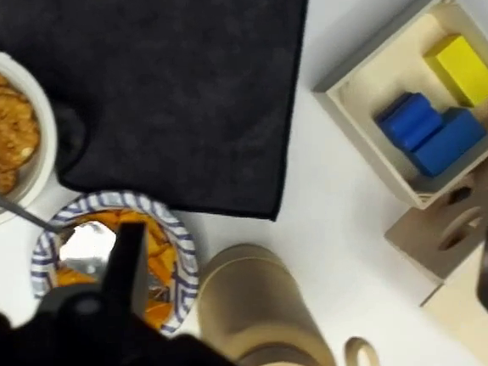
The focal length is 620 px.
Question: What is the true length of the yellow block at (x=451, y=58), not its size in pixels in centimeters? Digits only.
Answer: 6.5

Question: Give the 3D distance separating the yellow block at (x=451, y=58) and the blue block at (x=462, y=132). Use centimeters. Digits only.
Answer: 6.6

